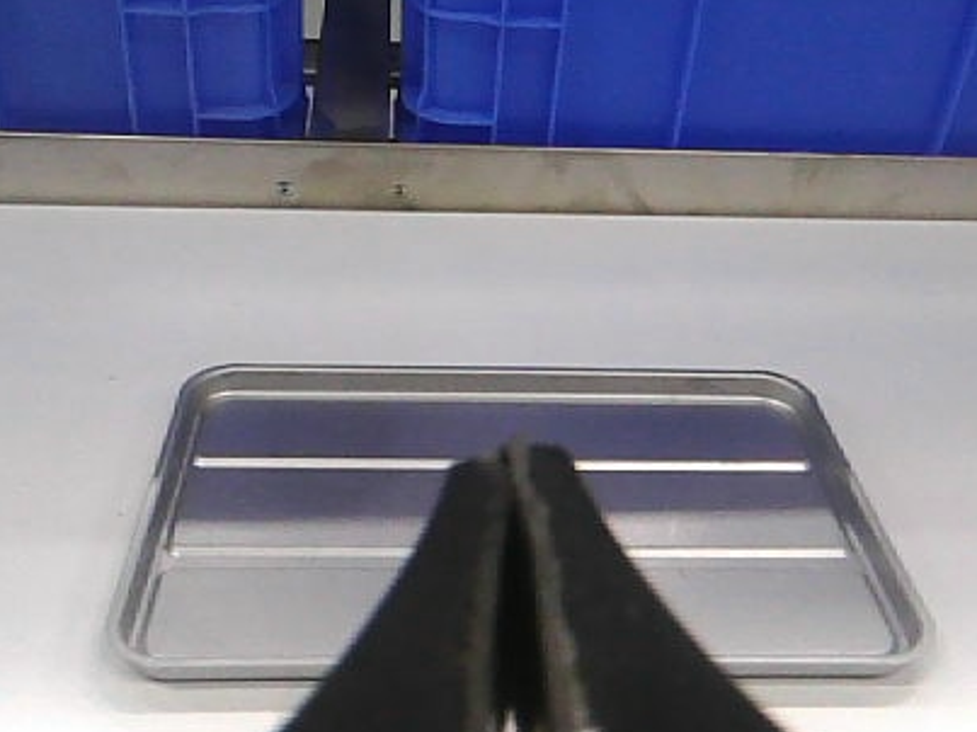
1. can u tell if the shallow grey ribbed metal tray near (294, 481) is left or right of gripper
Left.
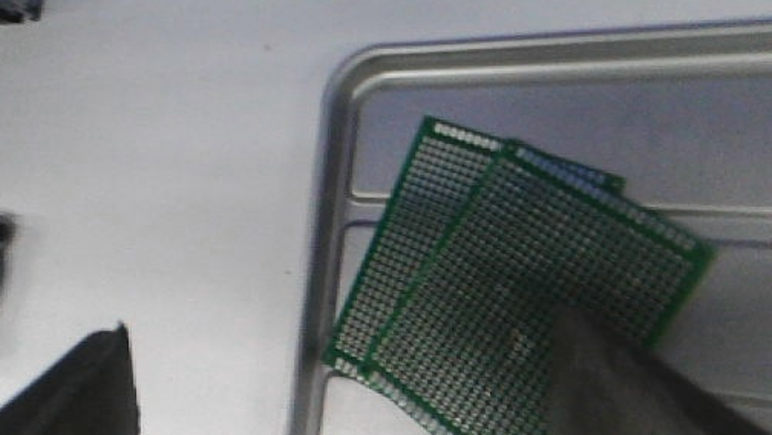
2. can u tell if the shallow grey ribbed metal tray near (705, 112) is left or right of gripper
Right.
